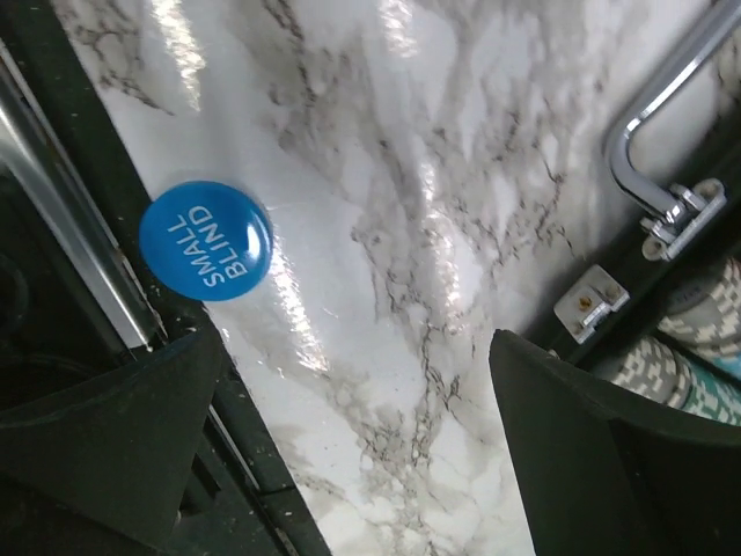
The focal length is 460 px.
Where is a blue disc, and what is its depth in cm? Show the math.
Pixel: (204, 234)
Edge pixels: (162, 195), (253, 286)
Apparent size = √((253 - 162)² + (286 - 195)²) = 129 px
Actual size ≈ 4.8 cm
Depth = focal length × actual size / apparent size = 460 × 4.8 / 129 = 17.1 cm
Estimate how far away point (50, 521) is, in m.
0.07
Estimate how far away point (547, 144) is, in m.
0.18
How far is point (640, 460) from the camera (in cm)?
6.7
